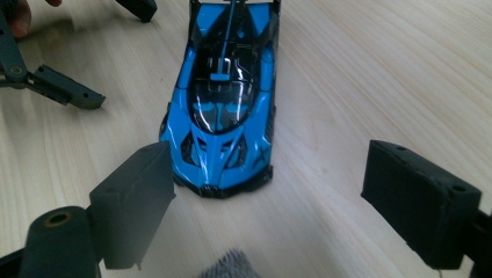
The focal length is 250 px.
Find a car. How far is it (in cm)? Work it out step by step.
Location: (224, 109)
Endpoints: (172, 94), (272, 99)
Apparent size = √((272 - 172)² + (99 - 94)²) = 100 px
Real size ≈ 6.4 cm
Depth = focal length · real size / apparent size = 250 · 6.4 / 100 = 16.0 cm
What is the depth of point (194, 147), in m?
0.14
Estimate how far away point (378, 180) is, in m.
0.09
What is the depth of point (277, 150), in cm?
16.3
